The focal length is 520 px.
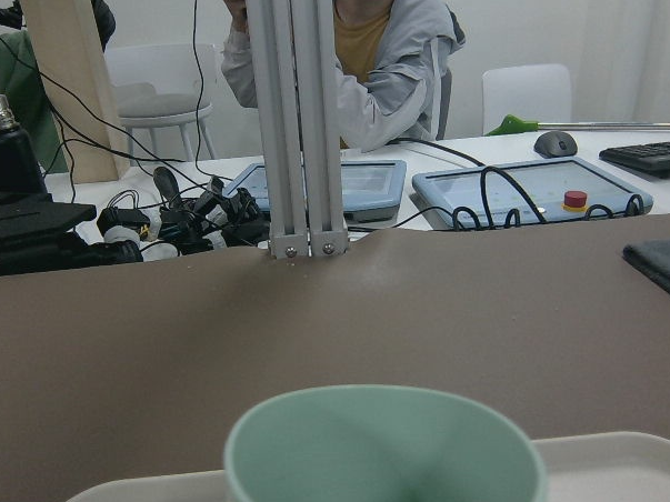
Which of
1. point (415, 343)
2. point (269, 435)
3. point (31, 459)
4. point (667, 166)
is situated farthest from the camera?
point (667, 166)

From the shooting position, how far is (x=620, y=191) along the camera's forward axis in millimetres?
770

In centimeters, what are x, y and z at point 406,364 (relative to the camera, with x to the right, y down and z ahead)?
(4.5, 7.2, 32.9)

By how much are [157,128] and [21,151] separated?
1.43 m

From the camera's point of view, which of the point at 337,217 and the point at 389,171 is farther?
the point at 389,171

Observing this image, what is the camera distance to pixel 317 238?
0.45 metres

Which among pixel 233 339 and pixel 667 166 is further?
pixel 667 166

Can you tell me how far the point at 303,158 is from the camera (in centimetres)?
42.6

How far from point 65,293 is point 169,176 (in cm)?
44.9

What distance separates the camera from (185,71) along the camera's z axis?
2.30 metres

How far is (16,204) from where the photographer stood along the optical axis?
1.915ft

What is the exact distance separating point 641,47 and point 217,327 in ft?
7.82

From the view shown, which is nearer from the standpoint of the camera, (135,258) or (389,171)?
(135,258)

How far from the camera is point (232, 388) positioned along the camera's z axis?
31.8 centimetres

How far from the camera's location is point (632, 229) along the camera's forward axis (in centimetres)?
48.3

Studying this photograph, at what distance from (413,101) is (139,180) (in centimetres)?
61.5

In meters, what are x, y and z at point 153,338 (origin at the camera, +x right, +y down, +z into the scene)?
(-0.130, 0.063, 0.370)

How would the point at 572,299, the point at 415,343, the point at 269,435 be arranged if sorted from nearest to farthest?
the point at 269,435 → the point at 415,343 → the point at 572,299

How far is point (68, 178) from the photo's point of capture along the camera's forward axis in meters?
1.10

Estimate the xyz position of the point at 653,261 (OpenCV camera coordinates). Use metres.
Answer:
(0.250, 0.008, 0.407)

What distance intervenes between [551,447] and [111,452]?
22.8 centimetres

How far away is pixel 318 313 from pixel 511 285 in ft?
0.50

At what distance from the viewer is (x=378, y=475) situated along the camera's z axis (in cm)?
18.5
